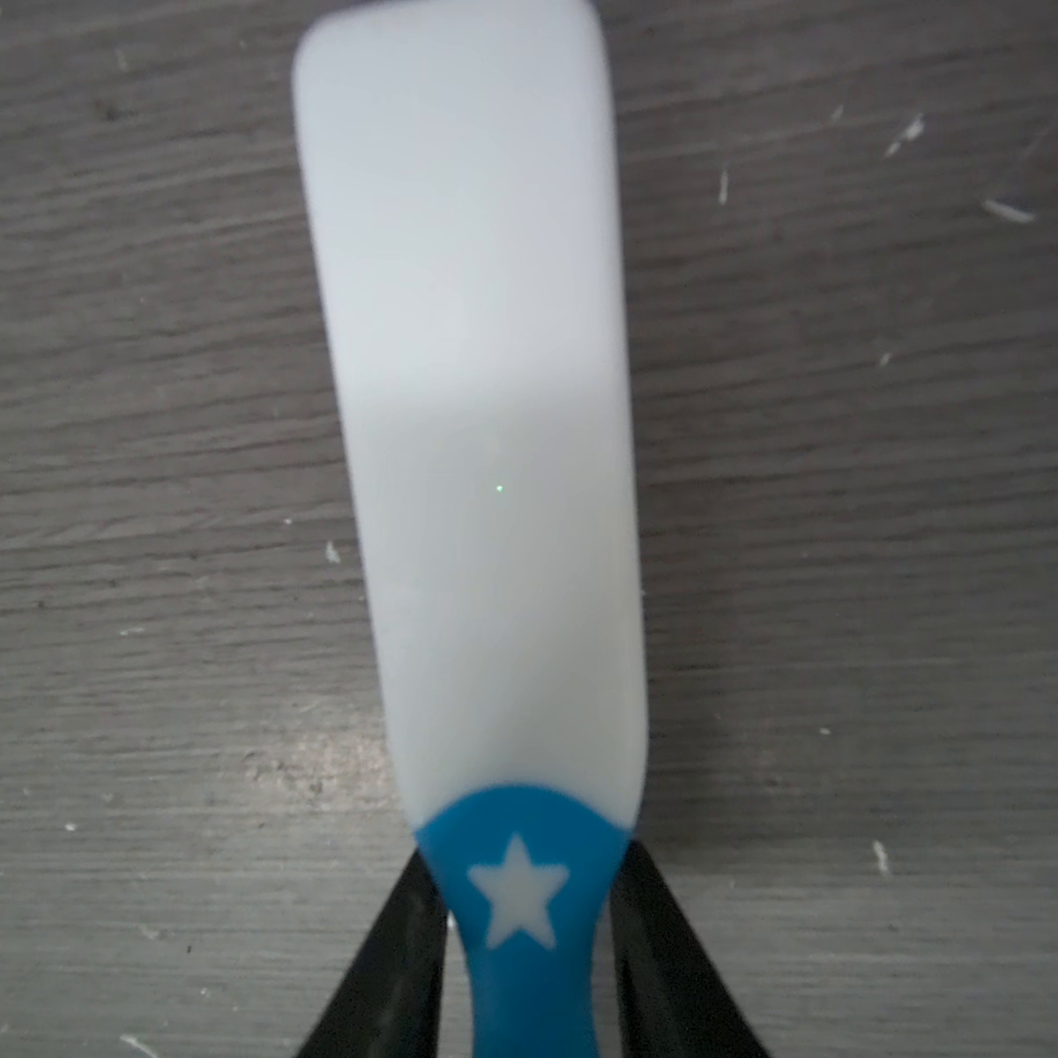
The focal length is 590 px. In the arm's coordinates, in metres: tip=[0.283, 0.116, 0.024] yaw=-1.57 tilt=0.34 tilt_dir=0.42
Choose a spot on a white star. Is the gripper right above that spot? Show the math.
White star: at (519, 887)
Spot straight below the gripper: (542, 871)
Offset right in the image ≈ 0.000 m
Offset up in the image ≈ 0.011 m, after correcting for the viewing angle (in raw pixels, the point is below the landing spot)
Image right, in the arm's axes = (cos(yaw), sin(yaw)) = (cos(-1.57), sin(-1.57)) = (0.001, -1.000)
Image up, in the arm's axes = (-sin(yaw), cos(yaw)) = (1.000, 0.001)
Move = offset right × image right + offset up × image up = 0.000 × (0.001, -1.000) + 0.011 × (1.000, 0.001) = (0.011, 0.000) m
Target = tip + move = (0.283, 0.116) + (0.011, 0.000) = (0.294, 0.116) m
Length of the move = √(0.011² + 0.000²) = 0.011 m
Lined up (within 0.02 m)? 0.011 < 0.02, so yes
